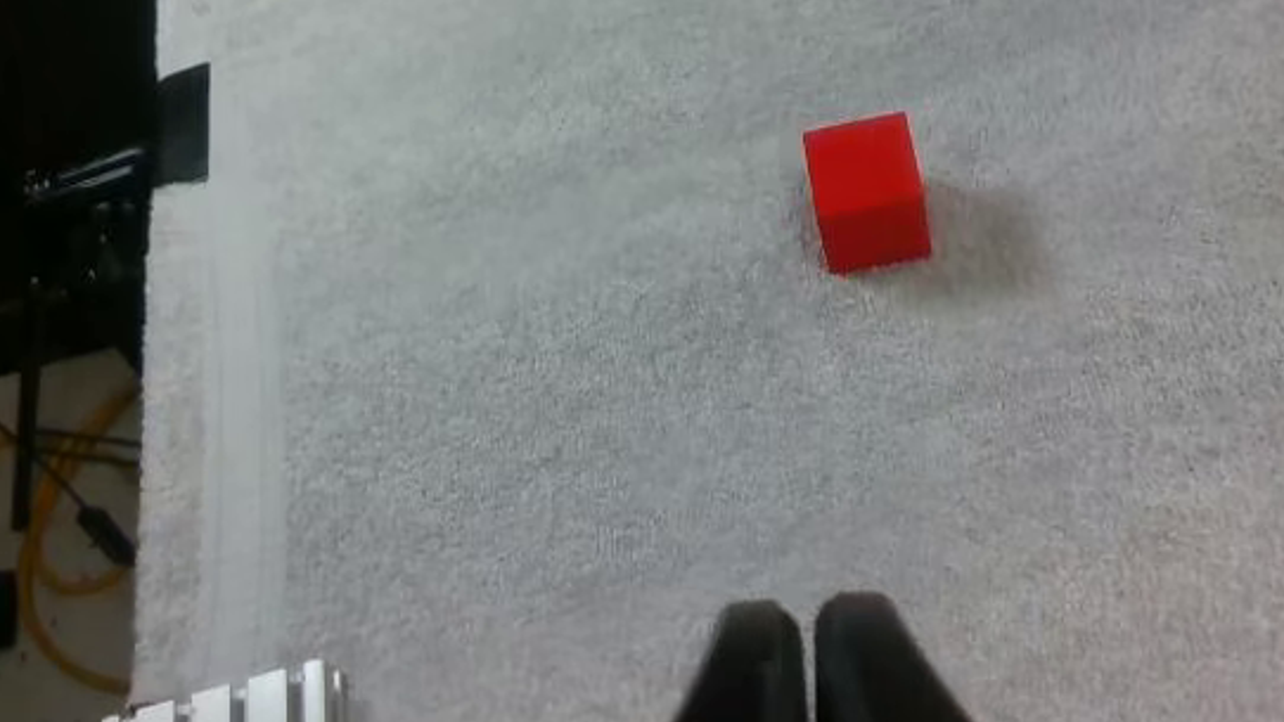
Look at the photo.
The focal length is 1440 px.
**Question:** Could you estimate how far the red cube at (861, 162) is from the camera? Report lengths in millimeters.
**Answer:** 514mm or so.

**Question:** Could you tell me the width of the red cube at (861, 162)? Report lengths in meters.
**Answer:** About 0.039m, judging by the image.

